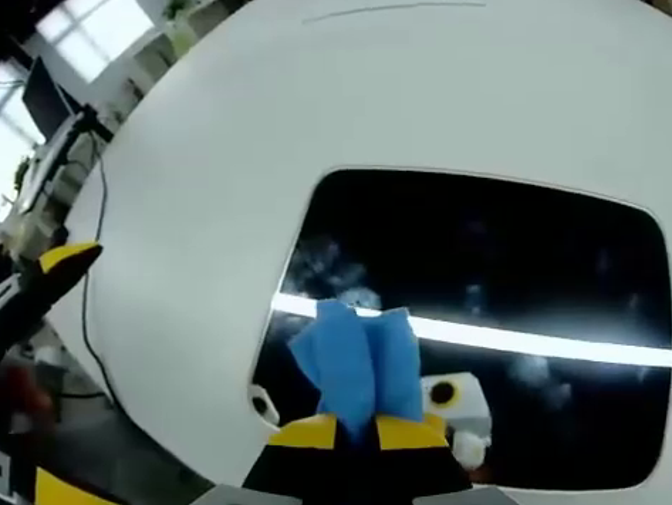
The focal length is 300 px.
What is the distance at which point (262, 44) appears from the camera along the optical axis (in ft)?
1.330

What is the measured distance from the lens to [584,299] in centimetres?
10.7

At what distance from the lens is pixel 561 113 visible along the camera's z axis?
162mm

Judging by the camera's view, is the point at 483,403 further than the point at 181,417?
No

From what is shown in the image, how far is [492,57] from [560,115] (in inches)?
3.92

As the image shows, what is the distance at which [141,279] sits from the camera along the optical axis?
23.1cm

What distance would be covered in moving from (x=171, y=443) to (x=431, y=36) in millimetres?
443

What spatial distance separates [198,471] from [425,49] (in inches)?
15.92

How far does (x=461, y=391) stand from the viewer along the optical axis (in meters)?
0.112

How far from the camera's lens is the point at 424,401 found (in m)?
0.116

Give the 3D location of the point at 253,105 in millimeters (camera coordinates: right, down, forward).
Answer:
(-89, -161, 291)

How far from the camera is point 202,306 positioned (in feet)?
0.620

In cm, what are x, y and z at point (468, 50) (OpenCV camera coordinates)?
(12.9, -20.6, 22.9)

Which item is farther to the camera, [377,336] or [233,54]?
[233,54]

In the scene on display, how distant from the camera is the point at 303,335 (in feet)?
0.411

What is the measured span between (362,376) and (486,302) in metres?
0.069

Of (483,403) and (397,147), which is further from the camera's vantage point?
(397,147)

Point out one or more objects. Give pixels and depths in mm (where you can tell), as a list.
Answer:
- blue cloth (354, 360): 105 mm
- mirror (496, 275)
